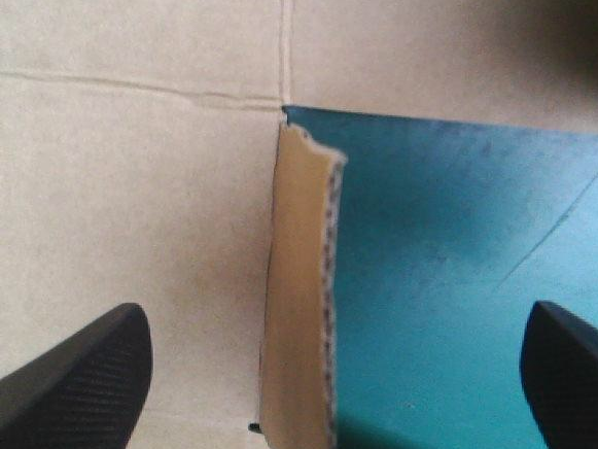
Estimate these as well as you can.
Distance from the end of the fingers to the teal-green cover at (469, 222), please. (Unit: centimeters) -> 5.5
